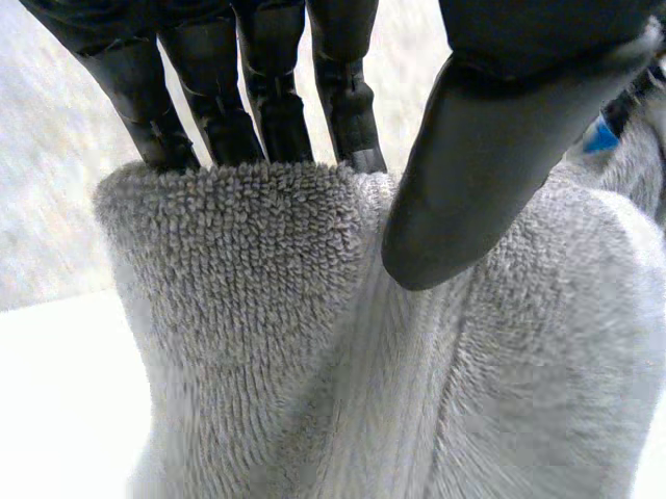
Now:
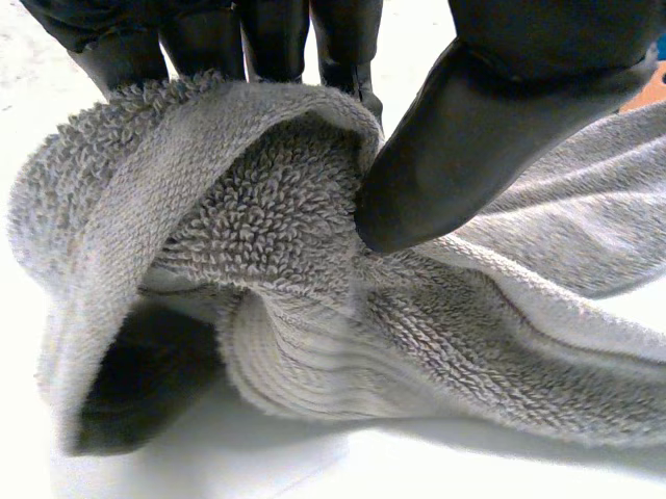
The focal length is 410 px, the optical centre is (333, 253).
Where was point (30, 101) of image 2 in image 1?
out of view
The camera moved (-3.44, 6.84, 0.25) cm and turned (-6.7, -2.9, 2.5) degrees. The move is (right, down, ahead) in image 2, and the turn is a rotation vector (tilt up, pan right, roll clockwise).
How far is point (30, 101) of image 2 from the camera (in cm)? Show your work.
Same point in image 1: out of view, so can't triangulate
Depth: about 49.0 cm
